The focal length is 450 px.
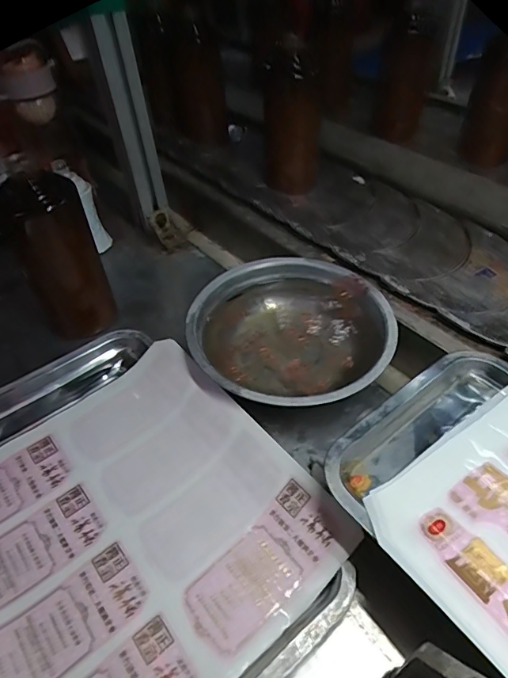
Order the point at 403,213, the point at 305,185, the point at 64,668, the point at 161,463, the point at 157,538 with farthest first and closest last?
the point at 305,185
the point at 403,213
the point at 161,463
the point at 157,538
the point at 64,668

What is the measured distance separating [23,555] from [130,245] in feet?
1.449

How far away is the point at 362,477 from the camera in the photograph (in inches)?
13.35

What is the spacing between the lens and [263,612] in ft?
1.039

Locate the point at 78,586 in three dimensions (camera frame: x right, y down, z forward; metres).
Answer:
(-0.130, 0.183, 0.334)

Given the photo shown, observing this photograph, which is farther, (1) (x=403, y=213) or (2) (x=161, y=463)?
(1) (x=403, y=213)

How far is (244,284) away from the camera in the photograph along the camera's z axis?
533 millimetres

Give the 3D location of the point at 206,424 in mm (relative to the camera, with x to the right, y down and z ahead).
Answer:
(-44, 79, 419)

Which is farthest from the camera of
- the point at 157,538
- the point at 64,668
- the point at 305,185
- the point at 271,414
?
the point at 305,185

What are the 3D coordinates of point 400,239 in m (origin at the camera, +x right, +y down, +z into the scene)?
(0.197, -0.133, 0.608)

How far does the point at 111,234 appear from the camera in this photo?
73.9cm

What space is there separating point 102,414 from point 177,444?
0.090m

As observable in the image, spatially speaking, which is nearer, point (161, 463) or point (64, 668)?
point (64, 668)

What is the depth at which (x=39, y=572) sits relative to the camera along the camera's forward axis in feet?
1.122

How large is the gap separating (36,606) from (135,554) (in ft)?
0.243

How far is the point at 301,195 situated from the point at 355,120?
27.3 centimetres

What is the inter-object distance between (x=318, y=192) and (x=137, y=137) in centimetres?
28.1

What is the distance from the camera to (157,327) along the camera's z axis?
23.25 inches

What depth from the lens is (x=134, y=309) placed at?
0.581 metres

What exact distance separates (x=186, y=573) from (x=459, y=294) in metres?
0.408

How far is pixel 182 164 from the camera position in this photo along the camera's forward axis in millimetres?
896

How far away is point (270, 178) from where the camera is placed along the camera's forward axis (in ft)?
2.383

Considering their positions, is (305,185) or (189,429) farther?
(305,185)
